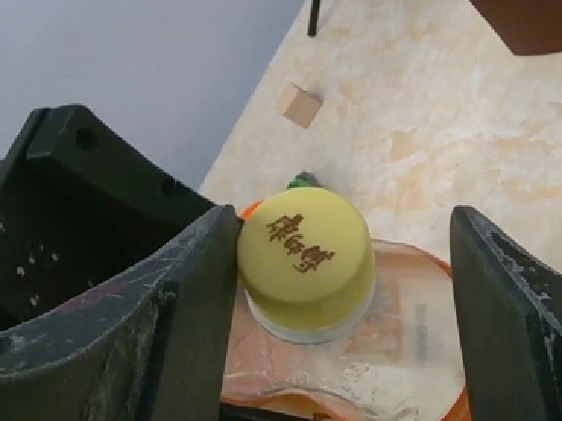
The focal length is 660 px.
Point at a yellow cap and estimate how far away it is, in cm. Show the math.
Pixel: (307, 262)
Opposite edges: (282, 193), (333, 332)
Size in the image = √((333 - 282)² + (332 - 193)²) = 148 px
Actual size ≈ 3.2 cm
Depth = focal length · actual size / size in the image = 660 · 3.2 / 148 = 14.3 cm
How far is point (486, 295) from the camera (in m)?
0.108
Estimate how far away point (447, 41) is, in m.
0.537
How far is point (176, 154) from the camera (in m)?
0.819
